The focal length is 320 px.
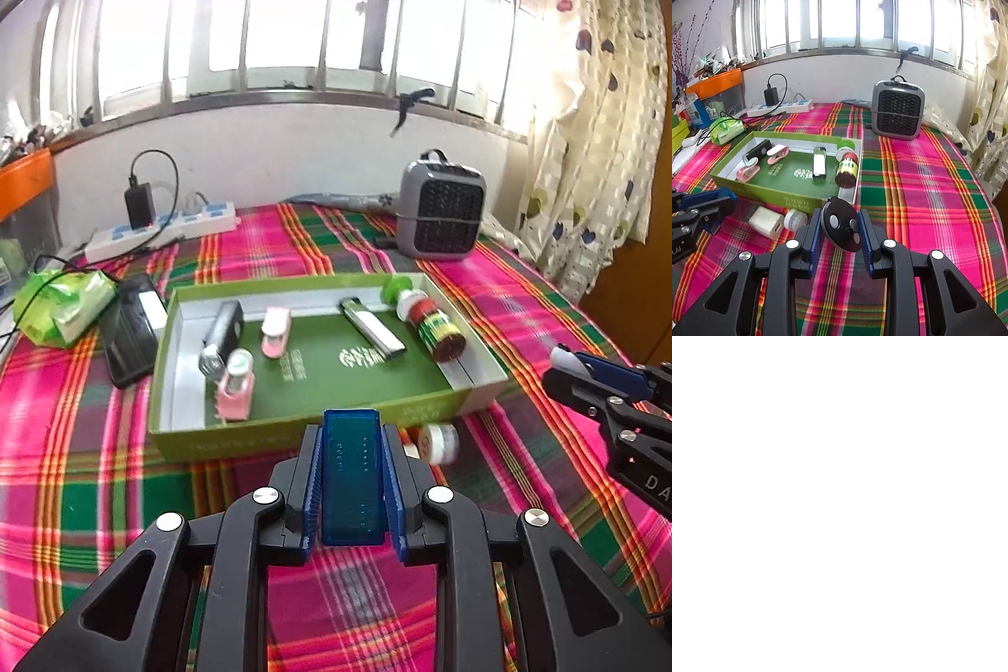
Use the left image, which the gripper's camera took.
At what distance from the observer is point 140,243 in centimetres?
39.1

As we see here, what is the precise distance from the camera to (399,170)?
22.37 inches

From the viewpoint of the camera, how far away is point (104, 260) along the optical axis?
0.382 m

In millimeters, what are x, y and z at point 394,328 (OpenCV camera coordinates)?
(53, -7, 286)

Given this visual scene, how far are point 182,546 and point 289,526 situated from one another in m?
0.027

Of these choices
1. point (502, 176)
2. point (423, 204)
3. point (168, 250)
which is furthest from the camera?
point (502, 176)

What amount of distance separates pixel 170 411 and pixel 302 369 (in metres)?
0.102

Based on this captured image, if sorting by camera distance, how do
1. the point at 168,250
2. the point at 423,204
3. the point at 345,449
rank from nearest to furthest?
the point at 345,449
the point at 423,204
the point at 168,250

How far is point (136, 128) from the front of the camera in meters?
0.384

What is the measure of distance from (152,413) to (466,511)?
0.527 ft

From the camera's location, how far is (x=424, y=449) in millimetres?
187

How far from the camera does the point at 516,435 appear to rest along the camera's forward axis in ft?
0.676

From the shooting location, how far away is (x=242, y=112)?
432 millimetres

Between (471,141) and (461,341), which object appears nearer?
(461,341)

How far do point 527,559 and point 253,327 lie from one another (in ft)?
0.827

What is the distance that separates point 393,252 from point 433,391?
23.0cm

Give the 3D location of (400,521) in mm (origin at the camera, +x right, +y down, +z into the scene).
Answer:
(15, 45, 67)

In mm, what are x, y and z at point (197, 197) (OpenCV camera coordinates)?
(-238, -239, 474)

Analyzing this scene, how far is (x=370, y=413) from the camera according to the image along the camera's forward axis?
11.3 cm

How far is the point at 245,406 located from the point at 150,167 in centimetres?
50.8

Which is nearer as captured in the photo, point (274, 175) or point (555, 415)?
point (555, 415)

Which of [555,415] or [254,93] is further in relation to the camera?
[254,93]

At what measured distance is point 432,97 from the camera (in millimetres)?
461
